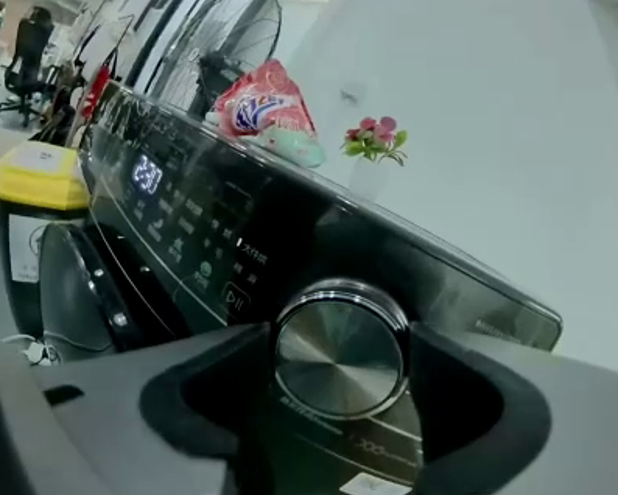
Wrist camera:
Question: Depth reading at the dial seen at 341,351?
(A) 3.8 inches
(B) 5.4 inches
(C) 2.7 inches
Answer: A

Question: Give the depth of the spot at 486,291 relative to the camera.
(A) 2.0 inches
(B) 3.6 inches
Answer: B

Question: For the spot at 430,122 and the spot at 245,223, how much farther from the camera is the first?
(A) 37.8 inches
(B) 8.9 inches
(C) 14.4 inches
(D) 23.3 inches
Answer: D

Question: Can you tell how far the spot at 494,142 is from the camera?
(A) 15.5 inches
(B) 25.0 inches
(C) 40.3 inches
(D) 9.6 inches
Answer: B

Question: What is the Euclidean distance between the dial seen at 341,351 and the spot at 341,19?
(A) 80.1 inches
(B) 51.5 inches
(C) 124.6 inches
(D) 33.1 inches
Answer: B

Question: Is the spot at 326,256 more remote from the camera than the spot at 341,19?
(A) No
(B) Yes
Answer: A

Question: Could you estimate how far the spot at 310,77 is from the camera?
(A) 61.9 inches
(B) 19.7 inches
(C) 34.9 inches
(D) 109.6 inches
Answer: C

